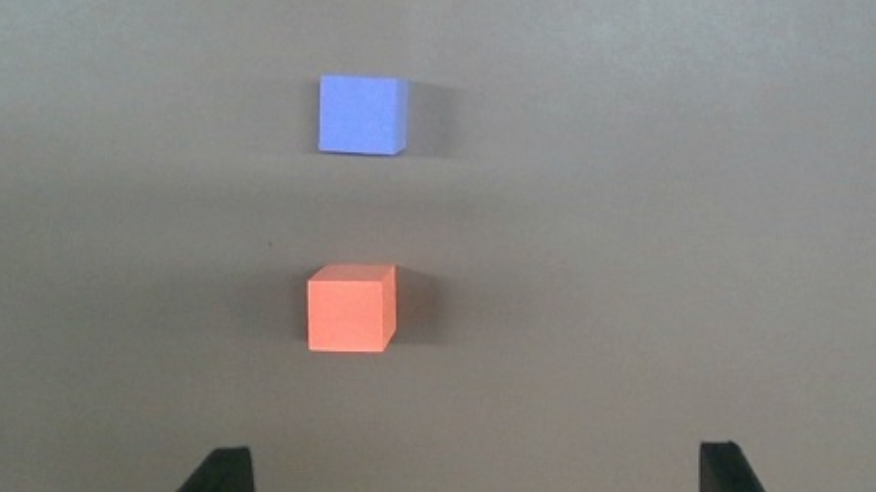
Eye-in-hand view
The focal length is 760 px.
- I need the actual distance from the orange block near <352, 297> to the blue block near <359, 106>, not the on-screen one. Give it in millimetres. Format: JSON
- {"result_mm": 158}
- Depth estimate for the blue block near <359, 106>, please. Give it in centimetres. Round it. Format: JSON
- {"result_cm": 60}
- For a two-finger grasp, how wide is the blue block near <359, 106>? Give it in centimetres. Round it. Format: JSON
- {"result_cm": 7}
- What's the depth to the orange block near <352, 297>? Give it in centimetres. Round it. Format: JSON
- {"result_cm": 62}
